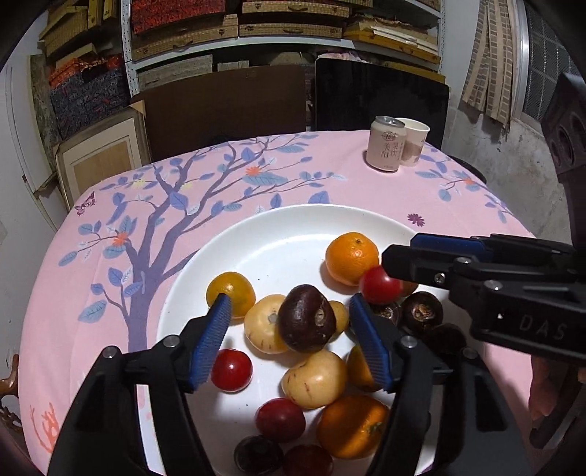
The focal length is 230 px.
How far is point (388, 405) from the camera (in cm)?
12.0
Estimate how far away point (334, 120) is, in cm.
104.9
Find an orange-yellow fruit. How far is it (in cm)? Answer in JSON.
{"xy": [351, 255], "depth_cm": 17.6}
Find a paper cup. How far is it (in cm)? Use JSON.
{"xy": [418, 131], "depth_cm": 32.4}
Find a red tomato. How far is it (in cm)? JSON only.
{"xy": [233, 365], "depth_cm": 12.4}
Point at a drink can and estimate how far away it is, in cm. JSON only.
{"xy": [387, 131], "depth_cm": 31.2}
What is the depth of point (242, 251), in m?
0.209
